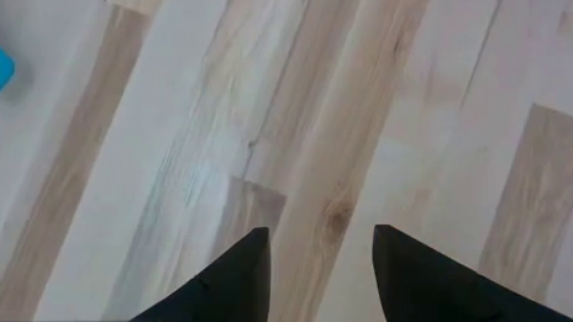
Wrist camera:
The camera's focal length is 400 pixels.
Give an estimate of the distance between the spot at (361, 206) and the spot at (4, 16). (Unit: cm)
28.5 centimetres

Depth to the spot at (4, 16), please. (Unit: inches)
11.2 inches

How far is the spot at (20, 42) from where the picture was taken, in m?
0.283 metres

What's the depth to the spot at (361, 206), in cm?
26.3 centimetres

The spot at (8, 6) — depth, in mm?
286 millimetres

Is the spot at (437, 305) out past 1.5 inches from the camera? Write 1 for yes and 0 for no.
1

